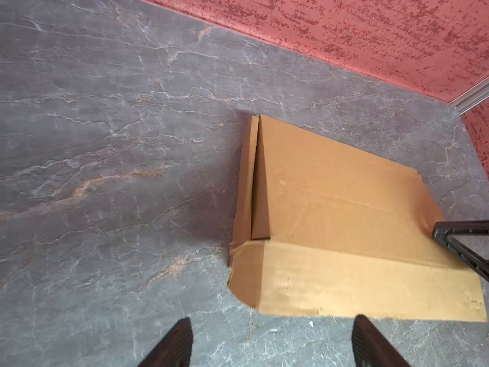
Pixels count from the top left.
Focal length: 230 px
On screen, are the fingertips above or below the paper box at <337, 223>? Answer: The fingertips appear below the paper box at <337, 223> in the picture.
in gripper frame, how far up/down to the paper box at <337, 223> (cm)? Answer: Move 3.1 cm down.
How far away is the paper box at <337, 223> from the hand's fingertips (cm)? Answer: Something like 13.8 cm.
